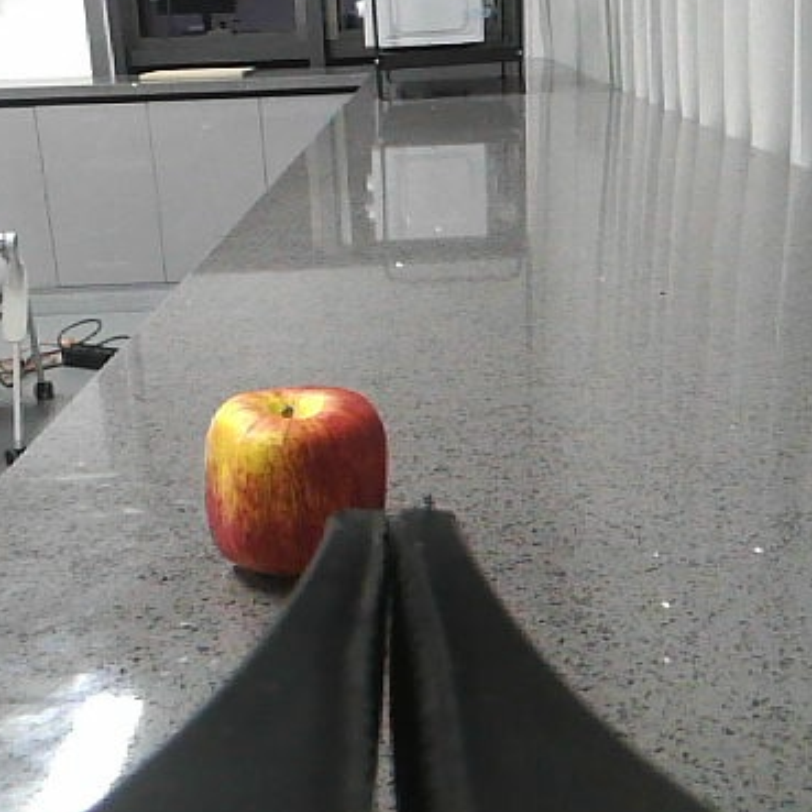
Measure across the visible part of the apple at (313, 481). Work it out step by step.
Actual size ≈ 6.8 cm
Opposite edges: (205, 481), (386, 481)
Size in pixels = 386 − 205 = 181 px
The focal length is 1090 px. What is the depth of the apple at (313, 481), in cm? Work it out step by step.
Distance = focal length × actual size / size in pixels = 1090 × 6.8 / 181 = 41.0 cm
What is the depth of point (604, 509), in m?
0.45
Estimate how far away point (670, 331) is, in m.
0.69
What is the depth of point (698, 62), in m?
1.80
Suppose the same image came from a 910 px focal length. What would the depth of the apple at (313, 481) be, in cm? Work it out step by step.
Distance = focal length × actual size / size in pixels = 910 × 6.8 / 181 = 34.2 cm
